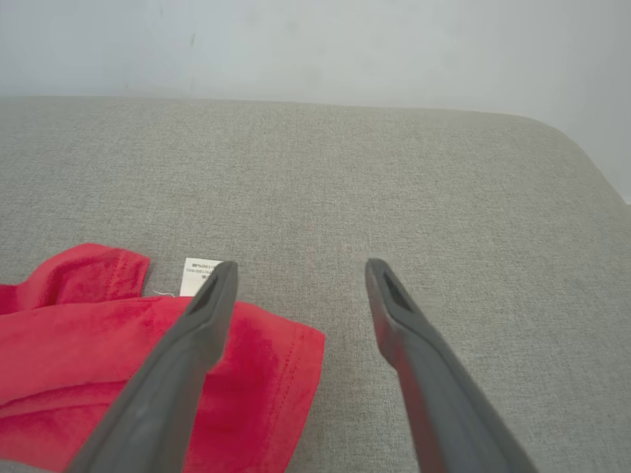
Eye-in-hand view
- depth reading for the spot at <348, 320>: 197 millimeters.
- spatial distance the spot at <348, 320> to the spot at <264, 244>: 79 millimeters.
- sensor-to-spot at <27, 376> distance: 130 millimeters.
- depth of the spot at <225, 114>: 338 millimeters.
